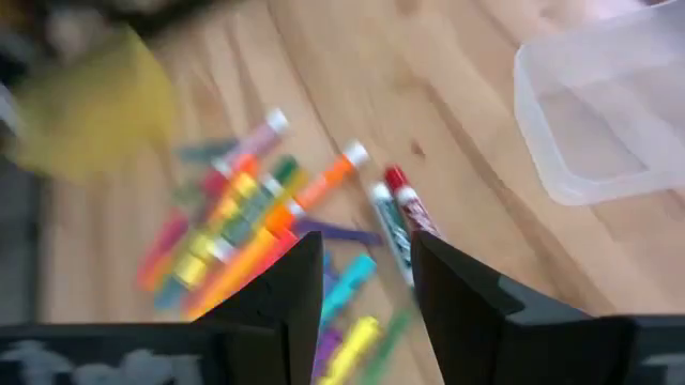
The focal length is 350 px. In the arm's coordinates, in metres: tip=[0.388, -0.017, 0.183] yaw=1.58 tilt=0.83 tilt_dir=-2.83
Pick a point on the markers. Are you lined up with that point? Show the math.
Markers: pixel (270, 227)
Spot straight below the gripper: (428, 307)
Offset right in the picture ≈ -0.140 m
Offset up in the picture ≈ 0.076 m
Picture right, in the arm's axes = (cos(yaw), sin(yaw)) = (cos(1.58), sin(1.58)) = (-0.009, 1.000)
Picture up, in the arm's axes = (-sin(yaw), cos(yaw)) = (-1.000, -0.009)
Move = offset right · picture right + offset up · picture up = -0.140 · (-0.009, 1.000) + 0.076 · (-1.000, -0.009) = (-0.075, -0.141) m
Goal = tip + move = (0.388, -0.017) + (-0.075, -0.141) = (0.313, -0.158) m
Distance to move = √((-0.075)² + (-0.141)²) = 0.160 m
Lined up (within 0.02 m)? 0.160 ≥ 0.02, so no
